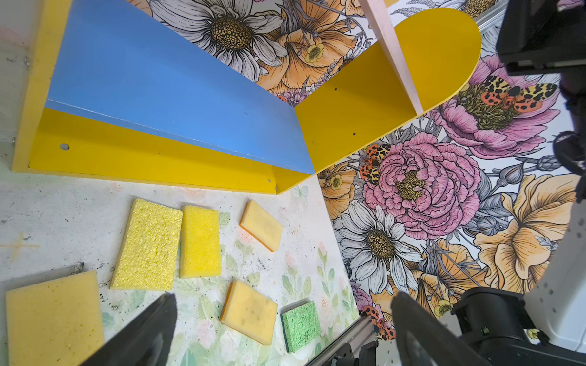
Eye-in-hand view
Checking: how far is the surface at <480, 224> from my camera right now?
about 26.7 inches
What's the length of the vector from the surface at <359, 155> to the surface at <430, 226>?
about 13.9 inches
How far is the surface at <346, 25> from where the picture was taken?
about 24.8 inches
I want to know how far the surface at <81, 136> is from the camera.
about 12.3 inches
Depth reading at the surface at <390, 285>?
about 31.4 inches
